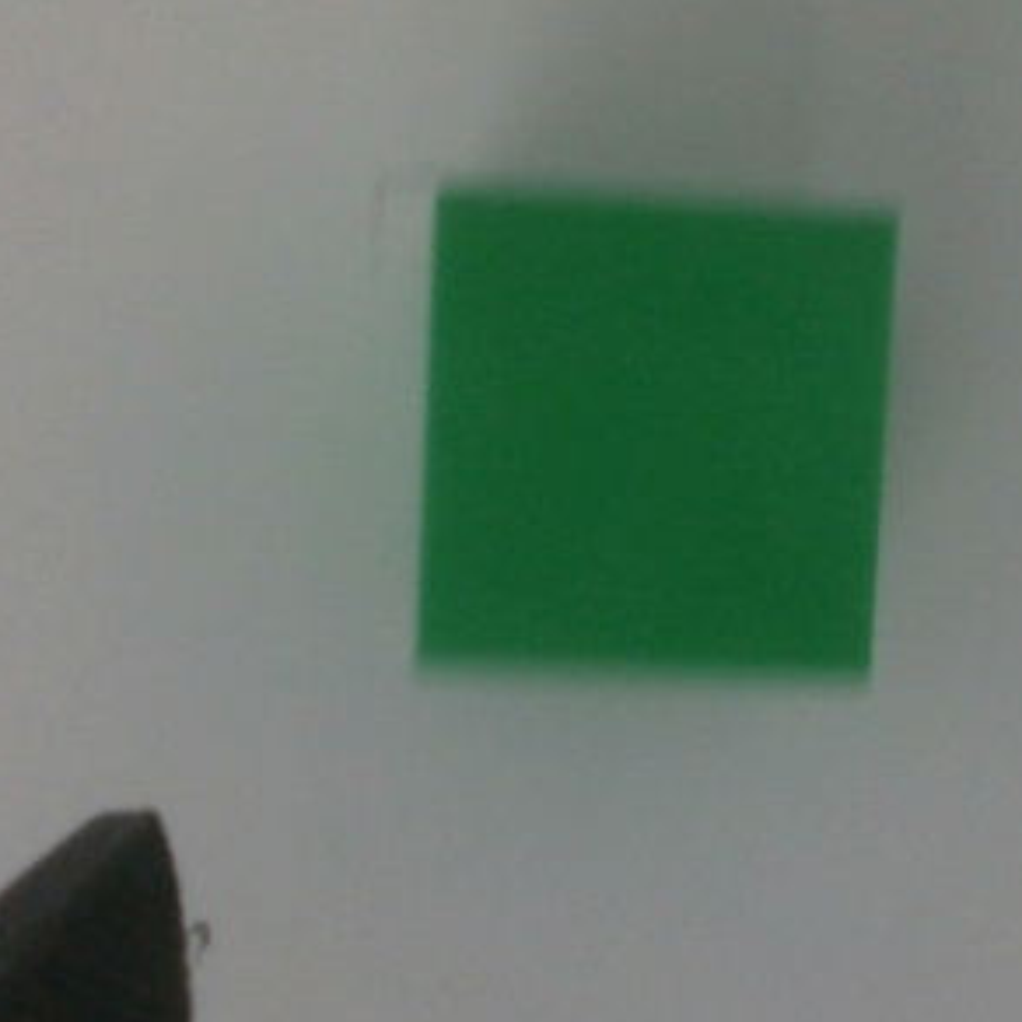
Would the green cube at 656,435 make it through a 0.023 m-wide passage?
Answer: nope
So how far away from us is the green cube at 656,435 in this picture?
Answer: about 0.160 m
